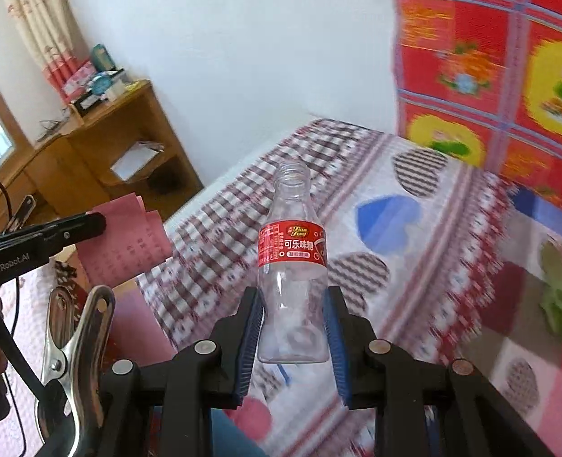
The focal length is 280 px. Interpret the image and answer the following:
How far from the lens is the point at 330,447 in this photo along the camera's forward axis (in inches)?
6.55

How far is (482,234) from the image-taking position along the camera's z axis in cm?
24.5

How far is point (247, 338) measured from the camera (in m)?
0.088

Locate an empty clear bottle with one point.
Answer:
[291, 263]

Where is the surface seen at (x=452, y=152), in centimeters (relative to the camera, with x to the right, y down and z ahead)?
(23.9, -10.6, 32.6)

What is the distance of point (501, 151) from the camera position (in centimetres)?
26.1

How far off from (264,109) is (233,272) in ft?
1.369

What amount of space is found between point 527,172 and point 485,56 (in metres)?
0.158

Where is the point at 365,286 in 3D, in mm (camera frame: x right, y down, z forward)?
(80, 56, 255)

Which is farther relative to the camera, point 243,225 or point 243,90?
point 243,90

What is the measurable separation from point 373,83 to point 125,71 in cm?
128.4

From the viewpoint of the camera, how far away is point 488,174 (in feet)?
0.932

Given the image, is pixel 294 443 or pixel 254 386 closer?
pixel 294 443

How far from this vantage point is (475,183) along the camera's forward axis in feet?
0.919

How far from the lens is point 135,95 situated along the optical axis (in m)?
0.963

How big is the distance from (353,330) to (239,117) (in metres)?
0.683

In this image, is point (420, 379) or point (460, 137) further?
point (460, 137)

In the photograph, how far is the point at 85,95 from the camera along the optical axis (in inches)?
40.08
